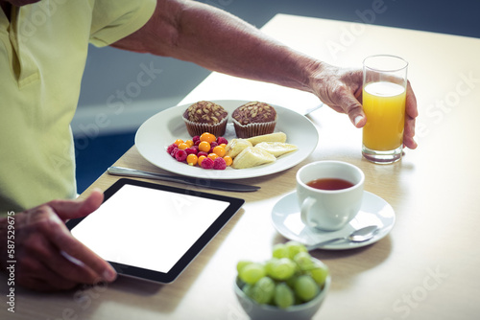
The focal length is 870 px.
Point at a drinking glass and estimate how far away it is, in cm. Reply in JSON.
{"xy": [384, 107], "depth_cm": 126.5}
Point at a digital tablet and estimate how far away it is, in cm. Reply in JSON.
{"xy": [153, 227], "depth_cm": 112.1}
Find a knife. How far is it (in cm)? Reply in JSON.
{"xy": [181, 180], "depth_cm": 123.6}
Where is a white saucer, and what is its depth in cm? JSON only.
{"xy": [316, 236], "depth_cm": 109.2}
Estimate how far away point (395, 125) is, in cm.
127.1
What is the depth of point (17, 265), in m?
1.03
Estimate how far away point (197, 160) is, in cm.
126.6
